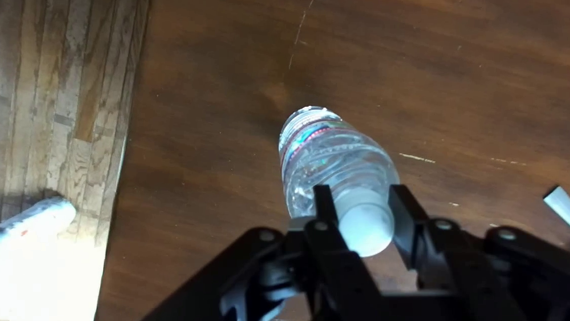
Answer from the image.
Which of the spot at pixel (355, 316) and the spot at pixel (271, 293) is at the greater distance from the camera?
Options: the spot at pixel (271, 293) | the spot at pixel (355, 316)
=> the spot at pixel (271, 293)
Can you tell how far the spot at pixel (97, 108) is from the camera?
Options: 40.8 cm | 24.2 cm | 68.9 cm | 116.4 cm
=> 116.4 cm
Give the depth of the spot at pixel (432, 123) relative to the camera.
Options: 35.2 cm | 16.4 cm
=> 35.2 cm
